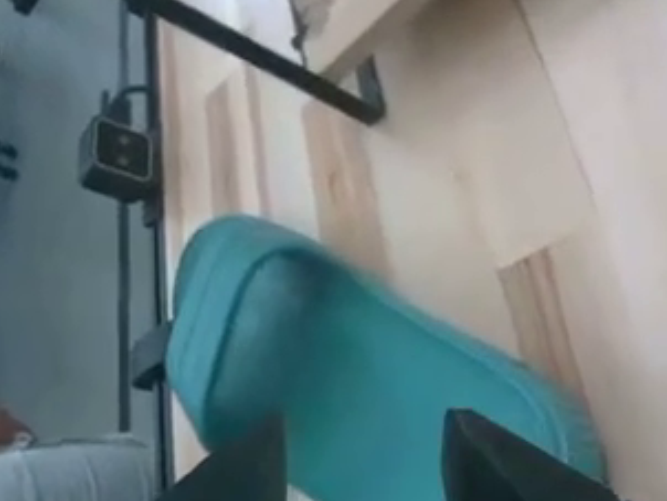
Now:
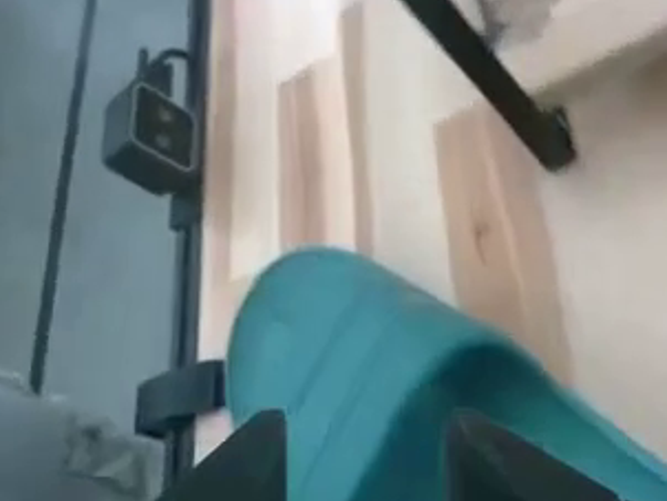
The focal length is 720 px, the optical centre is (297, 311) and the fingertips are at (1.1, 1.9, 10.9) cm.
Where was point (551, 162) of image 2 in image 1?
[367, 119]
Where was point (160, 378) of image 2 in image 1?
[146, 337]
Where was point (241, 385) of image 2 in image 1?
[179, 323]
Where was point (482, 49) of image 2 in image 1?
[282, 51]
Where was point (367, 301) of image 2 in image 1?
[235, 240]
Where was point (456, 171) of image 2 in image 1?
[315, 139]
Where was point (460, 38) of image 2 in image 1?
[250, 51]
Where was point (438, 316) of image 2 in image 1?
[278, 239]
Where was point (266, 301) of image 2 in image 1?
[190, 260]
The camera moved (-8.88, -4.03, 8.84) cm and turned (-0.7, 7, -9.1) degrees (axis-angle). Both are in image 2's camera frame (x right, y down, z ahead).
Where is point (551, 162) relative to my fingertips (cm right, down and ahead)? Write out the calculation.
In image 1: (367, 119)
Lens distortion: small
Corrected for the turn = (367, 119) rotated by (0.7, -7, 9.1) degrees = (309, 117)
Shift in x = 309 - 551 = -242 px
Pixels from centre = 309 - 297 = 12 px
Depth = (focal length * move right - pixels from centre * move ahead) / shift = (720 * (-8.88) - 12 * 8.84) / (-242) = (-6393.6 - 106.08) / (-242) = -6499.68 / (-242) = 26.9 cm
Right of the camera = (x - centre x) * depth / focal length = (551 - 297) * 26.9 / 720 = 9.5 cm
Down from the camera = (y - centre y) * depth / focal length = (162 - 311) * 26.9 / 720 = -5.6 cm
Offset = (right, down, depth) - fingertips = (9.5, -5.6, 26.9) - (1.1, 1.9, 10.9) = (8.4, -7.5, 16.0) cm
Between the fingers? no
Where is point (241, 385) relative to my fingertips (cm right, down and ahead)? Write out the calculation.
In image 1: (179, 323)
Lens distortion: small
Corrected for the turn = (179, 323) rotated by (0.7, -7, 9.1) degrees = (87, 288)
Shift in x = 87 - 241 = -154 px
Pixels from centre = 87 - 297 = -210 px
Depth = (focal length * move right - pixels from centre * move ahead) / shift = (720 * (-8.88) - (-210) * 8.84) / (-154) = (-6393.6 - (-1856.4)) / (-154) = -4537.2 / (-154) = 29.5 cm
Right of the camera = (x - centre x) * depth / focal length = (241 - 297) * 29.5 / 720 = -2.3 cm
Down from the camera = (y - centre y) * depth / focal length = (385 - 311) * 29.5 / 720 = 3.0 cm
Offset = (right, down, depth) - fingertips = (-2.3, 3.0, 29.5) - (1.1, 1.9, 10.9) = (-3.4, 1.1, 18.6) cm
Between the fingers? no
